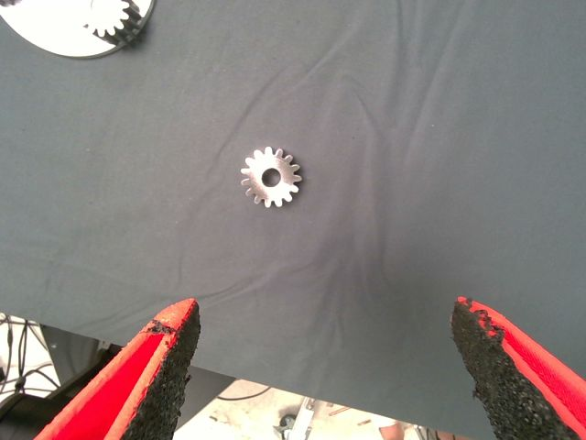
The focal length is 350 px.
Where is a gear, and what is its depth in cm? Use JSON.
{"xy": [267, 162], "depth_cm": 29.6}
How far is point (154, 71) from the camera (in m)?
0.306
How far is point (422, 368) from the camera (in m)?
0.365
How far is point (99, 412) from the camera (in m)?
0.061
